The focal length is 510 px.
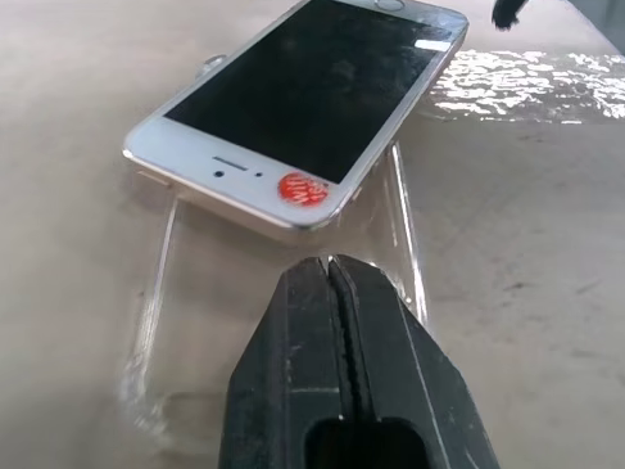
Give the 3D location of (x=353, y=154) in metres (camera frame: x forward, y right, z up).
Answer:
(0.123, 0.010, 0.019)

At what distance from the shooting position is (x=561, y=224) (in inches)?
5.37

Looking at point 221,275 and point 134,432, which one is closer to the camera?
point 134,432

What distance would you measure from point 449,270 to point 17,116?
13.0 cm

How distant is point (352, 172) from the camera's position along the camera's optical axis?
0.389ft

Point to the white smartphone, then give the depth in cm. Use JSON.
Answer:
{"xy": [309, 100], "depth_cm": 13.7}

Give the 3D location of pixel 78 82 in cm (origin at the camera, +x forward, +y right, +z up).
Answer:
(16.0, -7.5, 4.9)

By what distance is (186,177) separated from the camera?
4.40 inches

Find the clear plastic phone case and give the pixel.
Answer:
(232, 312)

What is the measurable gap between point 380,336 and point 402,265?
0.06 meters

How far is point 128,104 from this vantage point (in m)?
0.15

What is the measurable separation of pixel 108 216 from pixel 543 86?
15.2 centimetres

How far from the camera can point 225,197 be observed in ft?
0.36

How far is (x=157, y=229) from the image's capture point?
123 millimetres

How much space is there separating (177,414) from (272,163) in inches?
2.29

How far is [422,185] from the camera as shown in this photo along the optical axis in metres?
0.14

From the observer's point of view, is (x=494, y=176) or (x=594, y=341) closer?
(x=594, y=341)

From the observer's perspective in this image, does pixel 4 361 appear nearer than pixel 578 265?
Yes

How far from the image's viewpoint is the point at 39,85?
0.16m
